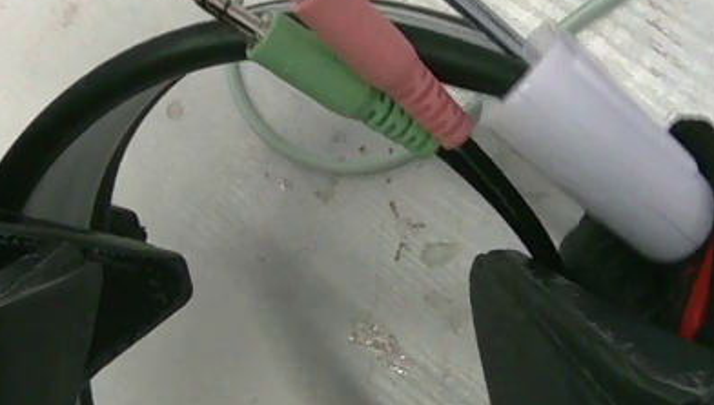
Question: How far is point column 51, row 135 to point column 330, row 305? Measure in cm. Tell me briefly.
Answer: Just about 12.6 centimetres.

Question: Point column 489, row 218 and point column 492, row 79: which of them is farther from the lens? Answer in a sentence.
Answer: Point column 489, row 218 is more distant.

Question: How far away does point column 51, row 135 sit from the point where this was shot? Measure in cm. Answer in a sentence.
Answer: Point column 51, row 135 sits about 13.6 centimetres away.

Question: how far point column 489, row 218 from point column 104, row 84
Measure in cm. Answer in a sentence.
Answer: They're about 12.9 centimetres apart.

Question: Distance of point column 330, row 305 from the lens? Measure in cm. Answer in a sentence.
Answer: The depth is 24.5 centimetres.

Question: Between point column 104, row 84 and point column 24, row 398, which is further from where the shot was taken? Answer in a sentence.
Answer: Point column 104, row 84 is farther.

